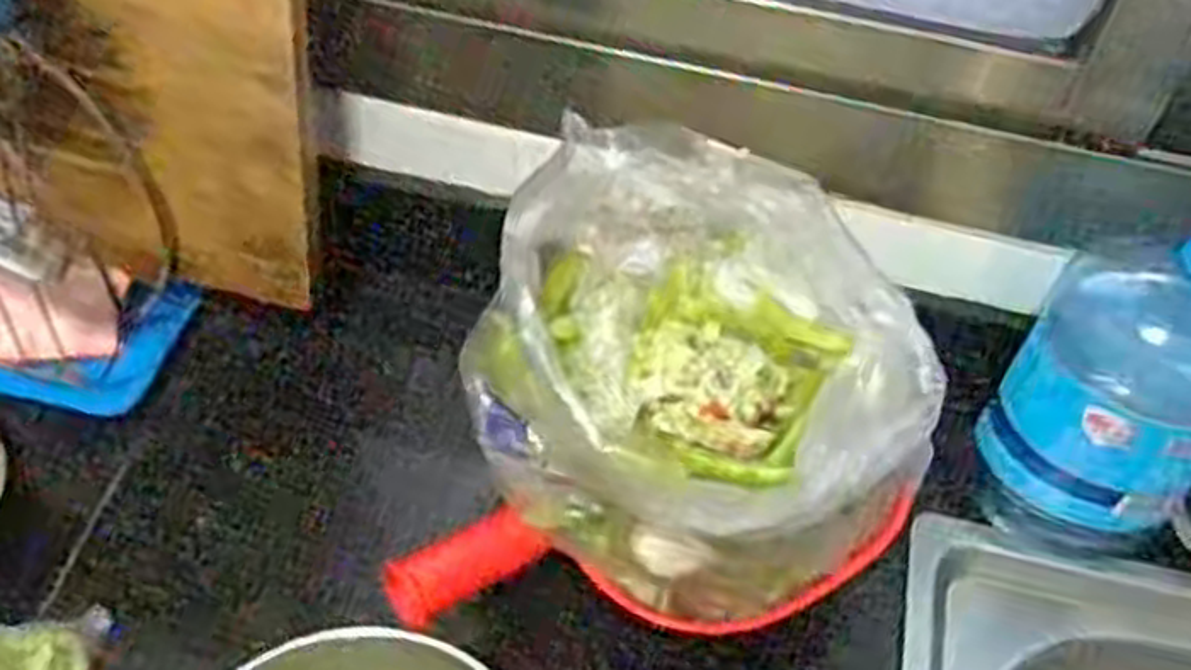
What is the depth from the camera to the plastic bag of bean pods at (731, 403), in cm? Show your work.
Edges: (500, 247), (931, 462)
True span across the line of sight: about 23.7 cm
Apparent span = sqrt((931 - 500)^2 + (462 - 247)^2) = 482 px
Focal length: about 1160 px
Depth = focal length * true span / apparent span = 1160 * 23.7 / 482 = 57.0 cm
